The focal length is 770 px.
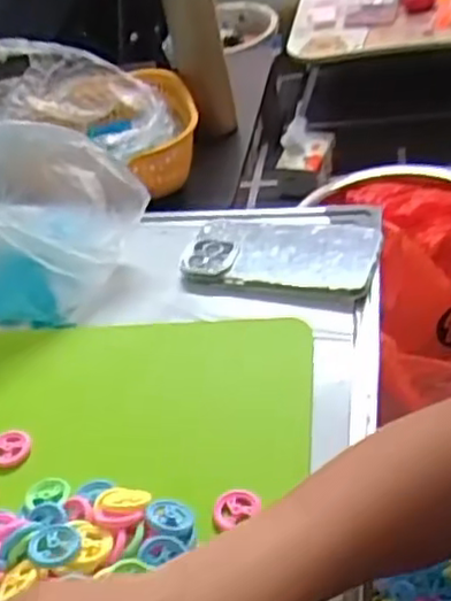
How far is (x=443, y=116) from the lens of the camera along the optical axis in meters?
1.621

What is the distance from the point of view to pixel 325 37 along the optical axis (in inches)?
59.25

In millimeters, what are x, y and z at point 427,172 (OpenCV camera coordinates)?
(354, -223, 1358)

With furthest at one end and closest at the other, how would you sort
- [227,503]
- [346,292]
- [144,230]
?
[144,230] → [346,292] → [227,503]

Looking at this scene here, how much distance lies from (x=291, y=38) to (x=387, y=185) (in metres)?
0.407

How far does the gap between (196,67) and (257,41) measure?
2.357 ft

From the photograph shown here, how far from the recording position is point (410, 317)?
1.059m

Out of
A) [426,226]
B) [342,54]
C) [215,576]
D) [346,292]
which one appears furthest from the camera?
[342,54]

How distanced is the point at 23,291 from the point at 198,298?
0.142m

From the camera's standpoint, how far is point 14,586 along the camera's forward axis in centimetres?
42.5

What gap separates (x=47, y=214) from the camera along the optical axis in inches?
27.51

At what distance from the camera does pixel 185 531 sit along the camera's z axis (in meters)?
0.449

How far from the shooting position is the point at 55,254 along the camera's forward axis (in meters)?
0.632

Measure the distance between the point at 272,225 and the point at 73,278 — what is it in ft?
0.588

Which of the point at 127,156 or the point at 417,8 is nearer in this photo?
the point at 127,156

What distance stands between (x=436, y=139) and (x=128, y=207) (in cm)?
110.6

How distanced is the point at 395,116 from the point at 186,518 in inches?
53.77

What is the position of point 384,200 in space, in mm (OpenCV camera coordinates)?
(270, -169, 1311)

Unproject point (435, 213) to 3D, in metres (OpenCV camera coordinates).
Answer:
(0.334, -0.138, 1.227)

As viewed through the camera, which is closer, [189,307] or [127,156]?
[189,307]

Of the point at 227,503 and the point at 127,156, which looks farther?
the point at 127,156

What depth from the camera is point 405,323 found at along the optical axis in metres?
1.067

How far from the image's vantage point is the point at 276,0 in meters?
1.695
